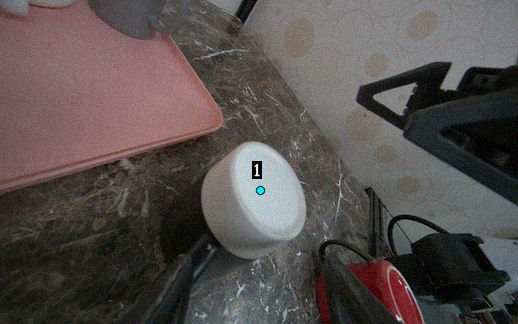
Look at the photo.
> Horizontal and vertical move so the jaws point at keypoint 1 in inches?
0.1 inches to the right and 0.8 inches up in the end effector's frame.
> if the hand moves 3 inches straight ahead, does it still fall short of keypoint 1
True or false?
False
